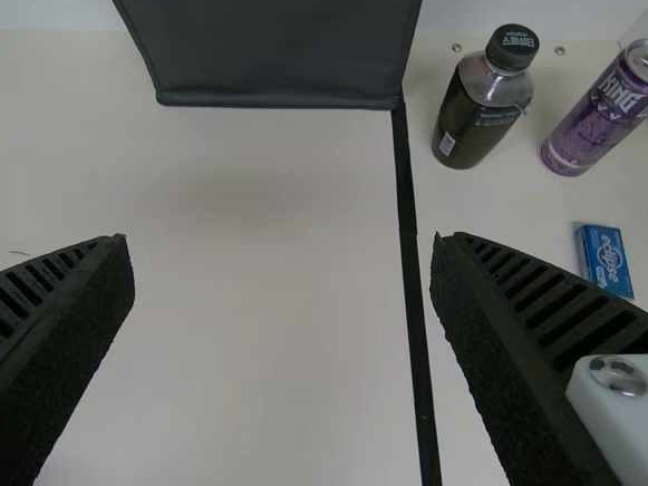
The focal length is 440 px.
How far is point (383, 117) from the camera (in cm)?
53.9
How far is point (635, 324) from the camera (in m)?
0.074
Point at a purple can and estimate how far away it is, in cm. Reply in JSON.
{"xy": [608, 114], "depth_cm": 41.2}
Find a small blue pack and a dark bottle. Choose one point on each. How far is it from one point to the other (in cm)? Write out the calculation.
Small blue pack: at (605, 261), depth ~ 44.2 cm
Dark bottle: at (479, 107), depth ~ 40.7 cm
Difference in the image plane ~ 20.5 cm
Depth difference = 44.2 - 40.7 = 3.5 cm
Straight-line distance = sqrt(difference in the image plane**2 + depth difference**2) = sqrt(20.5**2 + 3.5**2) = 20.8 cm
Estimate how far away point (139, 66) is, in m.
0.568
